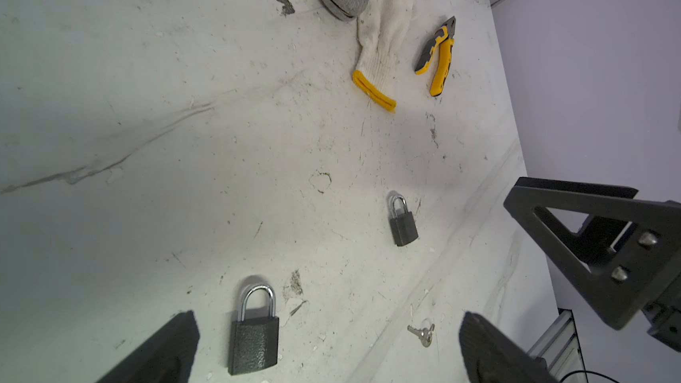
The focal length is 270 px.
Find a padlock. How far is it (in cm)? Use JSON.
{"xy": [255, 333], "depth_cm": 17.9}
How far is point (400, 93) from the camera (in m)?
0.351
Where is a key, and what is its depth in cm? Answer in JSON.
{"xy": [424, 333], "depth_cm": 29.4}
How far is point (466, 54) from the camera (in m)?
0.506
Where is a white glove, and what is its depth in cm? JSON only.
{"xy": [384, 18], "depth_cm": 33.6}
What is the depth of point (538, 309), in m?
0.488
